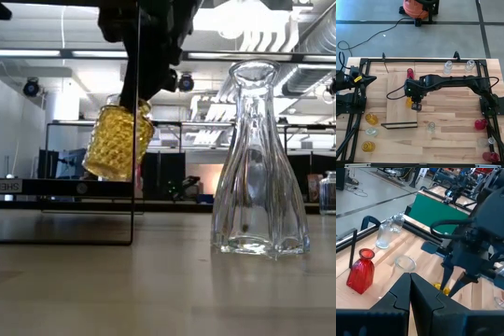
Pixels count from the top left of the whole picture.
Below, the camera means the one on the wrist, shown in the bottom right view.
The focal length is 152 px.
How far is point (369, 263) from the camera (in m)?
0.368
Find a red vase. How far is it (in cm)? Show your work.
Location: (361, 270)
Edges: (351, 267), (373, 274)
Size in pixels = √((373 − 351)² + (274 − 267)²) = 23 px
Real size ≈ 5.8 cm
Depth = focal length × real size / size in pixels = 152 × 5.8 / 23 = 38.3 cm
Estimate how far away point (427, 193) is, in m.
1.772
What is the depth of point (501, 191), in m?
0.210
